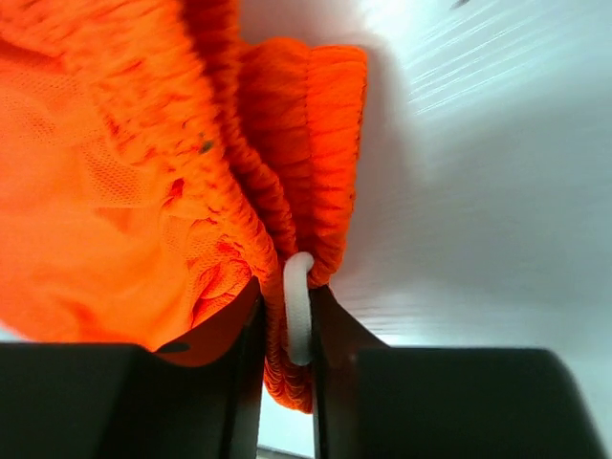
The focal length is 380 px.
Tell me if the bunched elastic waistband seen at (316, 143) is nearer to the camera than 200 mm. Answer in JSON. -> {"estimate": true}
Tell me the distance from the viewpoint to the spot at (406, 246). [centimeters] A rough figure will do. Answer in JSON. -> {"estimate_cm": 15}
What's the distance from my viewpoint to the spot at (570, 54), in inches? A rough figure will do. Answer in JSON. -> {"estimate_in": 3}
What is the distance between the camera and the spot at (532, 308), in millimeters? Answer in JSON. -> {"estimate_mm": 140}
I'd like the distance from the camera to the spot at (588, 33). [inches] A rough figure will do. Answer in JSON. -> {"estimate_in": 3}
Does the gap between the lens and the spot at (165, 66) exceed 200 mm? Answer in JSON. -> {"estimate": false}
